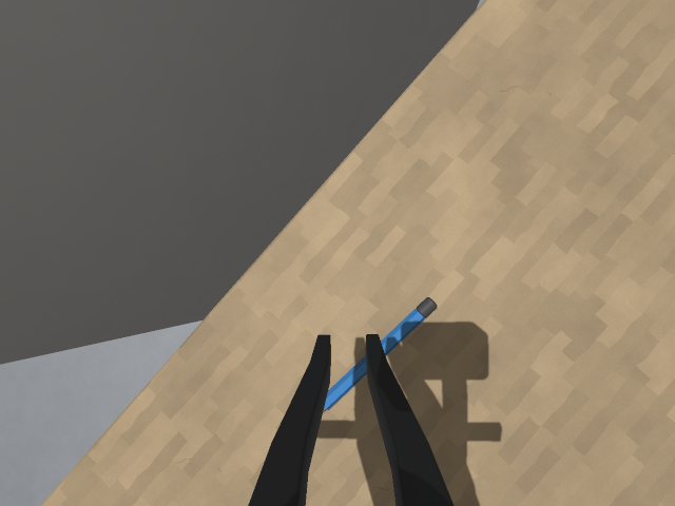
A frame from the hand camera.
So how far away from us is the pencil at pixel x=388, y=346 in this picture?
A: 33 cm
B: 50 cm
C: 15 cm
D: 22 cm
D
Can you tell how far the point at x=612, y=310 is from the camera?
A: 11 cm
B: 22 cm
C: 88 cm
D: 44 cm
B
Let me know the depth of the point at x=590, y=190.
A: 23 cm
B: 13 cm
A
